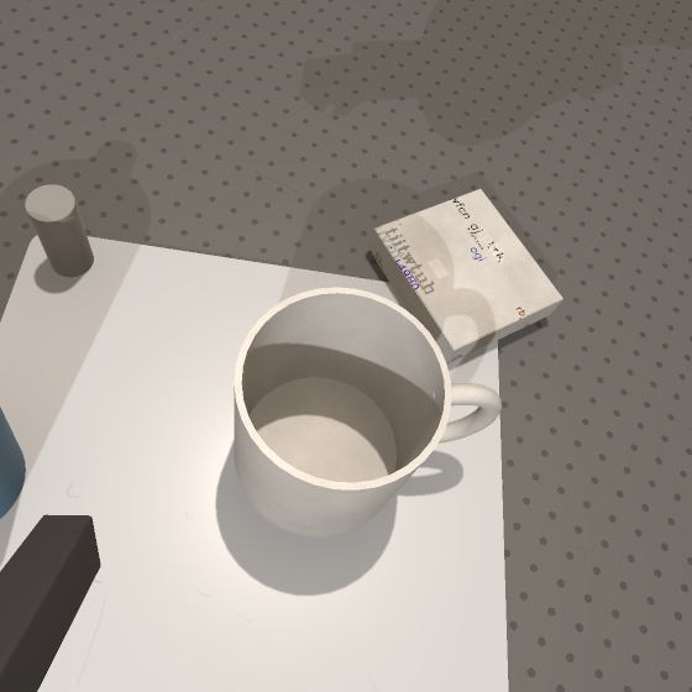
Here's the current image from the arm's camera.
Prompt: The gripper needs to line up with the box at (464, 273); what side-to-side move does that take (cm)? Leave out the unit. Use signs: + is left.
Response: -5.7

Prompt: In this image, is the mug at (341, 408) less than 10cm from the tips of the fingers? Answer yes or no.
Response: No.

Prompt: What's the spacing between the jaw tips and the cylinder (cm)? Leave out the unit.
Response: 29.3

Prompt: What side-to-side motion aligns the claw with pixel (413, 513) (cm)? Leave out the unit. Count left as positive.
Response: -2.3

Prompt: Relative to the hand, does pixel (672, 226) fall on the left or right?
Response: right

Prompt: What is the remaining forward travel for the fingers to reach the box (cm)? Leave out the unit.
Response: 29.1

